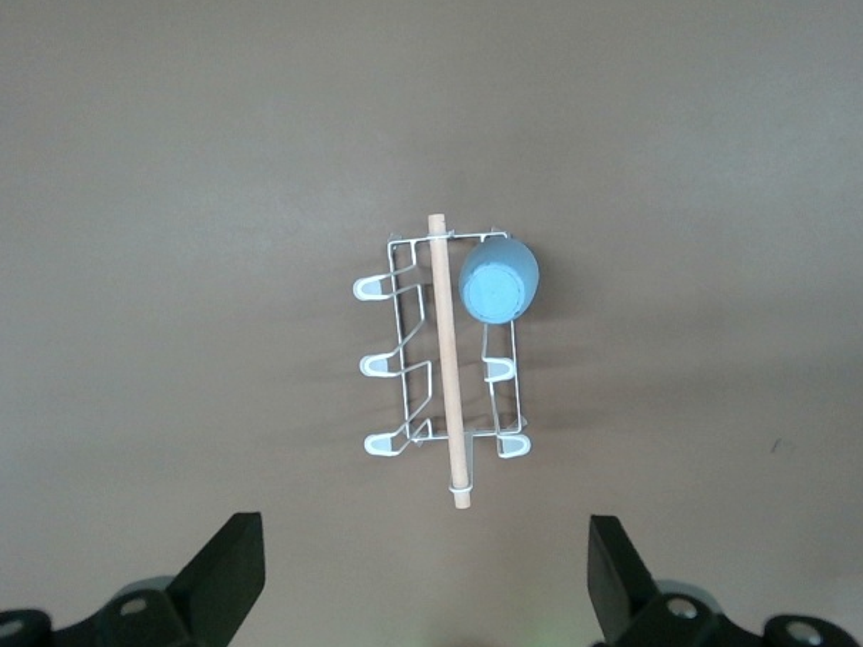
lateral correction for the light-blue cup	Right.
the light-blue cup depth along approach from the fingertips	30.2 cm.
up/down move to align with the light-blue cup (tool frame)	8.5 cm up.
